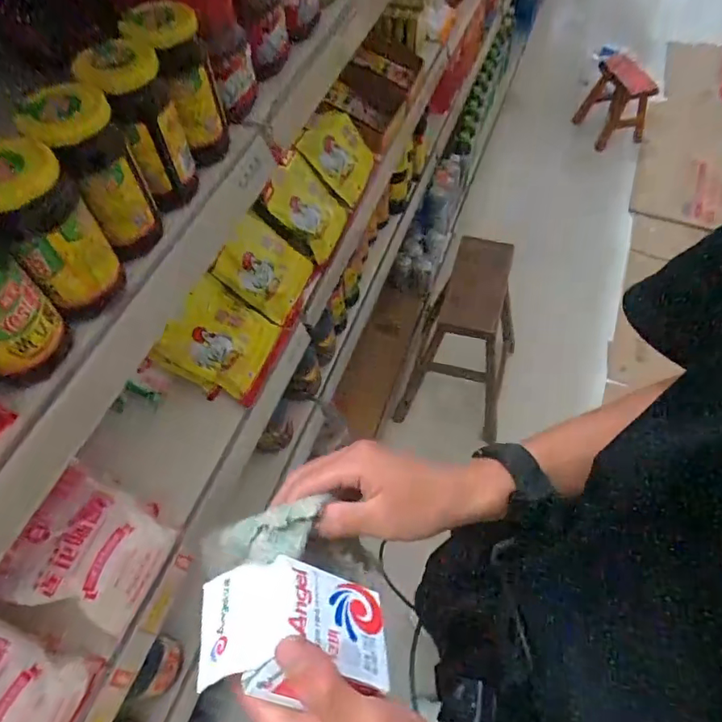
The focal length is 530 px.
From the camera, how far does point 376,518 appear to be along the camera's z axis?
33.7cm

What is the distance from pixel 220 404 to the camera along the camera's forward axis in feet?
2.561

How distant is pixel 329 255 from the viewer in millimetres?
925

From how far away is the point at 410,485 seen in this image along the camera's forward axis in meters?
0.349

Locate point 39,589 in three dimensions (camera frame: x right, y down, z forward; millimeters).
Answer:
(-343, 244, 570)

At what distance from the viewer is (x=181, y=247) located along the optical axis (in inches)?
29.98

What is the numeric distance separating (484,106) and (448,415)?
1.184 meters

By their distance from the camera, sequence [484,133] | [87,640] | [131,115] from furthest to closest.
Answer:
[484,133] → [87,640] → [131,115]

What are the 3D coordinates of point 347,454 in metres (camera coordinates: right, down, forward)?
(-0.009, 0.063, 0.355)

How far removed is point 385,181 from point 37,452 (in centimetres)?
96.3

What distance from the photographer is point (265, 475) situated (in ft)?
3.757

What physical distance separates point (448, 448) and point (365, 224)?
90.2 cm

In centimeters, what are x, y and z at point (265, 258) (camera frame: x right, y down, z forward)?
(-15.2, -16.4, 84.7)

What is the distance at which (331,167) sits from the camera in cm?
96.1

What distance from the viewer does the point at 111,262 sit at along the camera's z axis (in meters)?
0.424

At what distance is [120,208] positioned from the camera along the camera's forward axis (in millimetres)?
424

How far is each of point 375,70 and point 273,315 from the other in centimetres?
66.5

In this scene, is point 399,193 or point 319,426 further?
point 399,193

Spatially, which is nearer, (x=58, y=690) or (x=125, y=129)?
(x=125, y=129)

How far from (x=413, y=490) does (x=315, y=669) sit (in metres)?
0.135

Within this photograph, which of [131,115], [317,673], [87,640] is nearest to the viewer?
[317,673]

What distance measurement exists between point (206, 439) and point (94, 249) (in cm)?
44.1

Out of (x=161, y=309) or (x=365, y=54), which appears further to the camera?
(x=365, y=54)
